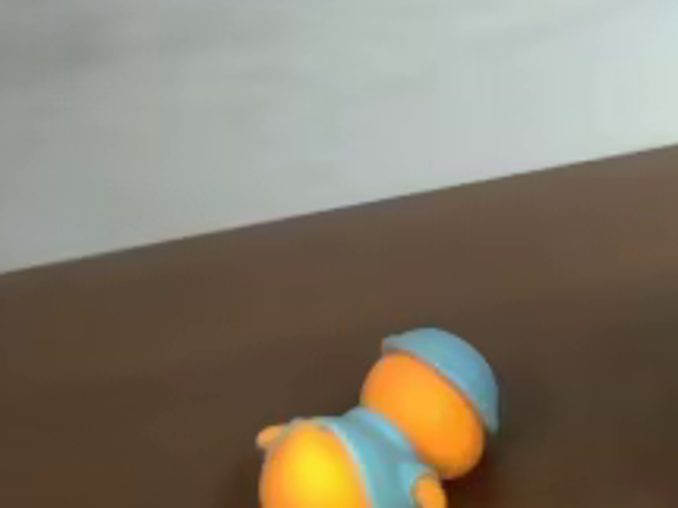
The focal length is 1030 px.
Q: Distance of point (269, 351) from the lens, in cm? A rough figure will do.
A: That's 50 cm.
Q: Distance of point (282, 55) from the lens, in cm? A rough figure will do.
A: That's 60 cm.
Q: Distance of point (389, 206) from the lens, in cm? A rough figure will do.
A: That's 63 cm.
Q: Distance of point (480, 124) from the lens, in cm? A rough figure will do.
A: That's 62 cm.
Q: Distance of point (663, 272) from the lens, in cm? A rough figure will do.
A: That's 49 cm.
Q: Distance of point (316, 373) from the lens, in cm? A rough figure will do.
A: That's 47 cm.
